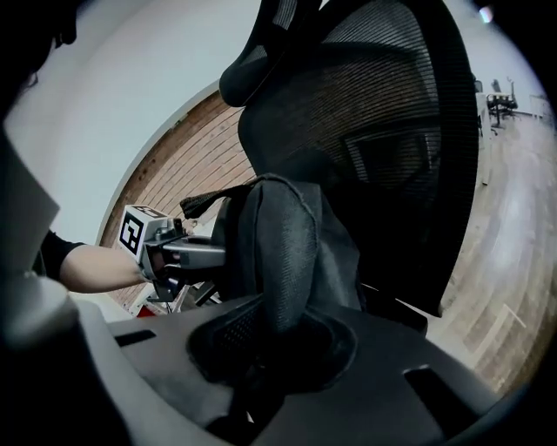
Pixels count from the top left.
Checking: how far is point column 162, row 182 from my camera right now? The camera is 74.3 cm from point column 162, row 182.
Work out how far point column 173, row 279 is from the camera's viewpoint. 18.3 cm.
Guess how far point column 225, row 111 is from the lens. Around 65.4 cm.
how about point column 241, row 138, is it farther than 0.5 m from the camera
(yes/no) No
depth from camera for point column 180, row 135 About 65.2 cm from the camera.
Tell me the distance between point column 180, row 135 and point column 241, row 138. About 67.8 cm.
